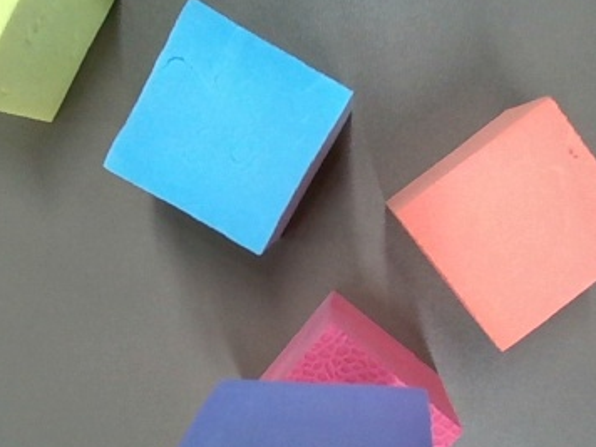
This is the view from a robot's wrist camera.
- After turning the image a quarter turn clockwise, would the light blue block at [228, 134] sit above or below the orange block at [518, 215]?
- above
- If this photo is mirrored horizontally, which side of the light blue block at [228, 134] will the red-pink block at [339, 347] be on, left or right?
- left
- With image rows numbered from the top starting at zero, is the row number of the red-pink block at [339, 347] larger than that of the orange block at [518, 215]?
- yes
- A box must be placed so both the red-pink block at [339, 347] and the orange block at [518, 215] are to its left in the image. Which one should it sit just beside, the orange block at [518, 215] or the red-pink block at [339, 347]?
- the orange block
